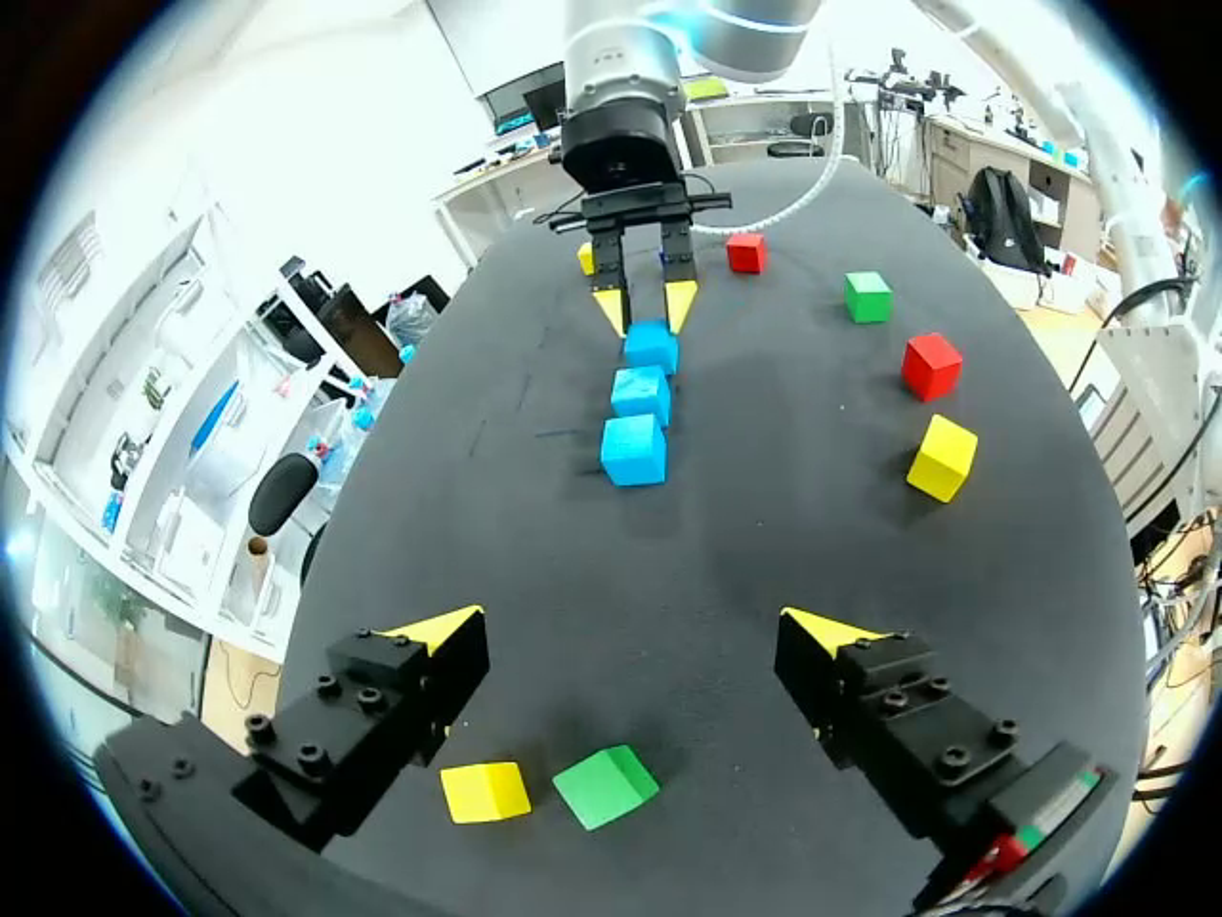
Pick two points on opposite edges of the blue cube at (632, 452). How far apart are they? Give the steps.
Physical size: about 3.9 cm
Edges: (632, 417), (632, 484)
Size in pixels = 484 - 417 = 67 px
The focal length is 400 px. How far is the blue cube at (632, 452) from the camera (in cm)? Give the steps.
Depth = focal length * physical size / size in pixels = 400 * 3.9 / 67 = 23.3 cm
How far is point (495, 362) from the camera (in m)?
0.373
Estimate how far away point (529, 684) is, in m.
0.188
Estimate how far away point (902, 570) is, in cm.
16.3
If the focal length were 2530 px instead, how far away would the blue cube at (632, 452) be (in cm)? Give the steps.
Depth = focal length * physical size / size in pixels = 2530 * 3.9 / 67 = 147.3 cm
